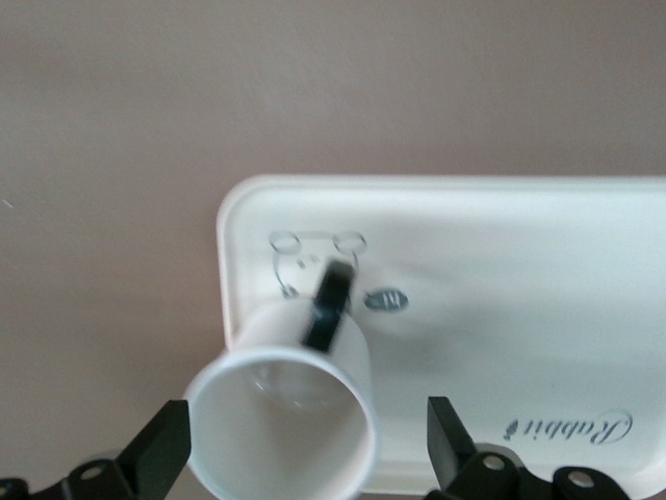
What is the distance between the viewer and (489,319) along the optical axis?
262mm

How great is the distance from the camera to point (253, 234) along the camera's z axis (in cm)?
25.7

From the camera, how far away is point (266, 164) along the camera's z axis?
24.8 cm

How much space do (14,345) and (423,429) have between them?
11.64 inches

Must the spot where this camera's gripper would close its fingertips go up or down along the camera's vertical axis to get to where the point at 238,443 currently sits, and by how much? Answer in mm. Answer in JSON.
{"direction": "down", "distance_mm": 44}

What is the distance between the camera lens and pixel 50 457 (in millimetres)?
304

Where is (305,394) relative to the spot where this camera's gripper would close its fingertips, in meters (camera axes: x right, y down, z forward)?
(-0.011, 0.033, 0.112)

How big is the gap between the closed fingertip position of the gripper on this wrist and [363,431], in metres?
0.059

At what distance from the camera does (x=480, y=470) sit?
0.332 feet

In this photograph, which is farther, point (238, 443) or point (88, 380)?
point (88, 380)

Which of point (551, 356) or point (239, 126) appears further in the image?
point (551, 356)

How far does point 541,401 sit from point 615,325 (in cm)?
6.9

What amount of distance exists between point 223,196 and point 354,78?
4.20 inches

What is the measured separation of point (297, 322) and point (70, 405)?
201 mm

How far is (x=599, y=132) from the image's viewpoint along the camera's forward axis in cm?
23.5

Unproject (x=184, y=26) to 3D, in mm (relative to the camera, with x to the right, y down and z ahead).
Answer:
(-88, -132, 232)

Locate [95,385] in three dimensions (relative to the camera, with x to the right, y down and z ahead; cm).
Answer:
(-17.4, 9.5, 28.9)

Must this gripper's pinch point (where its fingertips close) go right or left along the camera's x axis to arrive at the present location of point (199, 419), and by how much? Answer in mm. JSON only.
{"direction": "left", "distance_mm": 58}

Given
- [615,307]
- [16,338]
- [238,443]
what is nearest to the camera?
[238,443]

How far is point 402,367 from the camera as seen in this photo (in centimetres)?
27.3

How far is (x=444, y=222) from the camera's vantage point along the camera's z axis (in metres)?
0.249

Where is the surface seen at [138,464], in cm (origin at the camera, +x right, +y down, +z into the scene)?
(-5.6, 6.0, 11.4)

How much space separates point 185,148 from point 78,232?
0.093 m

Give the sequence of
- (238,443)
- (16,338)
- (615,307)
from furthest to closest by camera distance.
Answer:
(16,338) > (615,307) > (238,443)

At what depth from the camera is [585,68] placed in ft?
0.747

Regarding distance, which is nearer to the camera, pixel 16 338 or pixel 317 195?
pixel 317 195

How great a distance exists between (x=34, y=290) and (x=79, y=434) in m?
0.114
